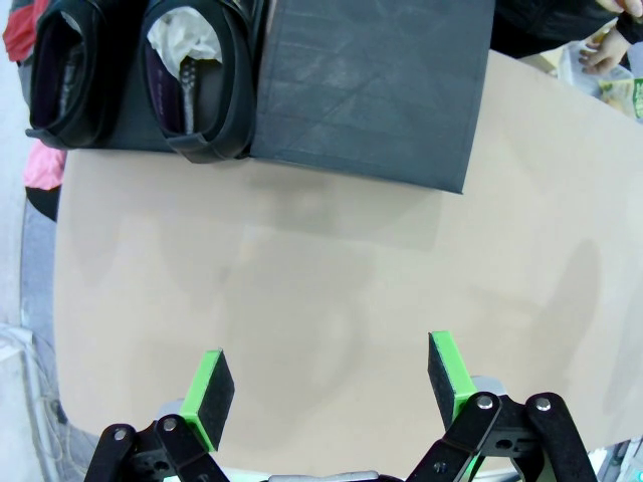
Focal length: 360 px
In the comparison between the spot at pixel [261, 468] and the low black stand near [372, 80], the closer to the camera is the low black stand near [372, 80].
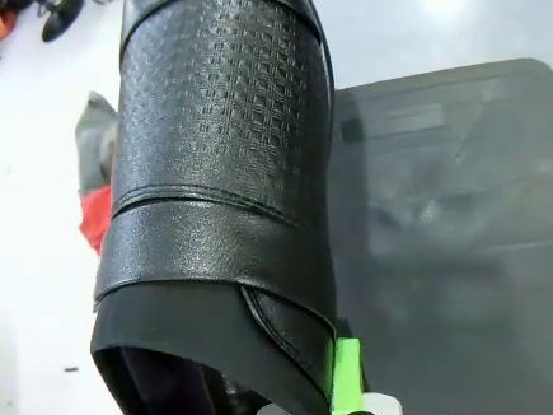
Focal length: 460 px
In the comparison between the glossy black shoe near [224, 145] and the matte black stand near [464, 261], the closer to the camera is the glossy black shoe.
